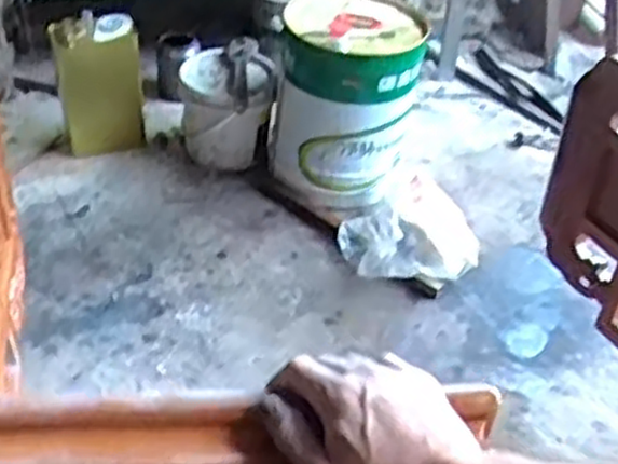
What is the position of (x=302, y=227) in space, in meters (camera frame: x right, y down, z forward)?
(-0.014, -0.008, 1.593)

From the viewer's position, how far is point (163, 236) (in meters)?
1.554

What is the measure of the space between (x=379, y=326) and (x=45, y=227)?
2.081 feet

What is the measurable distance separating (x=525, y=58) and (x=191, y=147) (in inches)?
33.95

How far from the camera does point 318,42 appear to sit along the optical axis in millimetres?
1478

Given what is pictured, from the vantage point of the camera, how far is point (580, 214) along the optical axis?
1.248 metres

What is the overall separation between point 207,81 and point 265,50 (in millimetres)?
173

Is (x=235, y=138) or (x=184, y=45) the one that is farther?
(x=184, y=45)

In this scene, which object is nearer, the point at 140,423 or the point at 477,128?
the point at 140,423

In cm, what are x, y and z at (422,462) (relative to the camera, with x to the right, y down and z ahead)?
(6.1, 12.5, 45.9)

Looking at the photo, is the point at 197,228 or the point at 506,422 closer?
the point at 506,422

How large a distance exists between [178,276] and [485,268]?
546mm

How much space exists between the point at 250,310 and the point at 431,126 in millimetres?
660

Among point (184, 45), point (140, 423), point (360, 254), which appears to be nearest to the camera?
point (140, 423)

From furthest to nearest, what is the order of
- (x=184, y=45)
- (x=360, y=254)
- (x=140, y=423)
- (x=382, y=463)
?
(x=184, y=45) → (x=360, y=254) → (x=140, y=423) → (x=382, y=463)

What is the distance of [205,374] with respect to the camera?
131.9cm

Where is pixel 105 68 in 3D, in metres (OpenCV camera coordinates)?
(-0.392, -0.312, 1.632)

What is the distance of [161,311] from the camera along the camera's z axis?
1417mm

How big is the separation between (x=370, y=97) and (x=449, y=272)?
1.098ft

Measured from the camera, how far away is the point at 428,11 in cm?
205.8

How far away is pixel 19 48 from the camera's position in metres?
2.021

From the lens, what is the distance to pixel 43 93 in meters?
1.879

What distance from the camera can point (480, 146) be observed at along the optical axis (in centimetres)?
186.5
